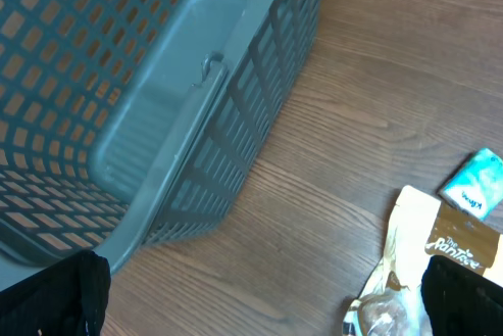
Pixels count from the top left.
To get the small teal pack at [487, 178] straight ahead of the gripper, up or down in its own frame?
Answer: down
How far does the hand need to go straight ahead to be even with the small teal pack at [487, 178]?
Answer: 25.6 centimetres
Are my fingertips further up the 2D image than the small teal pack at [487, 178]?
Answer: no
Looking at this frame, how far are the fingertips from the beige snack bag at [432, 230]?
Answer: 32.6 centimetres
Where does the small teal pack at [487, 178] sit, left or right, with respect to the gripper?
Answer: right
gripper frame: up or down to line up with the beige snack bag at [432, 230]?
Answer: down
